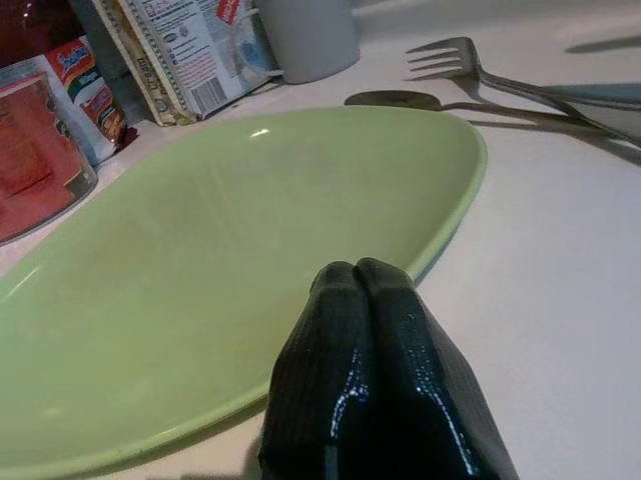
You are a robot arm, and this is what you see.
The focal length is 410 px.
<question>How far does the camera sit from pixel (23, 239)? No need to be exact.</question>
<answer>Estimated at 28 cm.</answer>
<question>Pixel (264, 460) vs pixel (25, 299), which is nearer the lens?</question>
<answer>Pixel (264, 460) is the nearer one.</answer>
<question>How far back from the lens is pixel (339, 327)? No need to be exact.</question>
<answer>The depth is 7 cm.</answer>
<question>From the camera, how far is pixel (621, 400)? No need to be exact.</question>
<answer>That's 8 cm.</answer>
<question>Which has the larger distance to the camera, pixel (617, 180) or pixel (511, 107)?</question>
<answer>My answer is pixel (511, 107).</answer>
